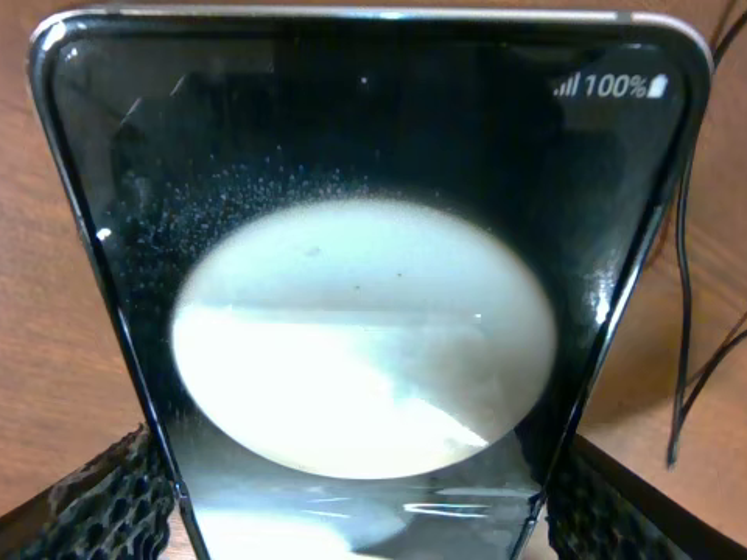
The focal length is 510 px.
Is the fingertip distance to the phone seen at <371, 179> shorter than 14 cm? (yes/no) Yes
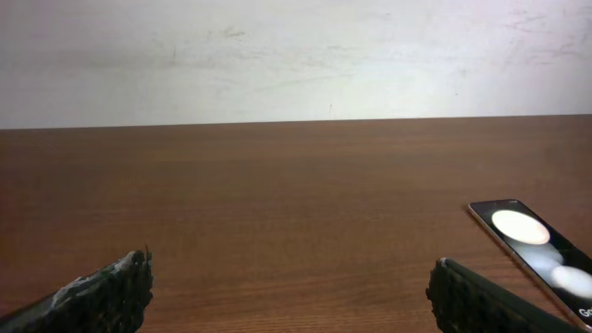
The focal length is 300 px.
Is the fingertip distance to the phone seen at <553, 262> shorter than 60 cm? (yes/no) Yes
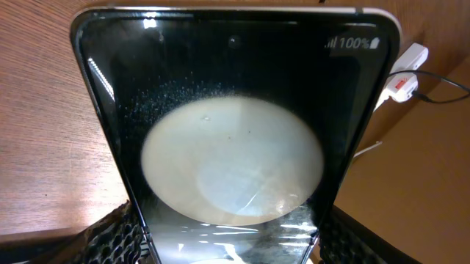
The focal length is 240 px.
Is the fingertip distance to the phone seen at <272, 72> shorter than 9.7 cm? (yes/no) Yes
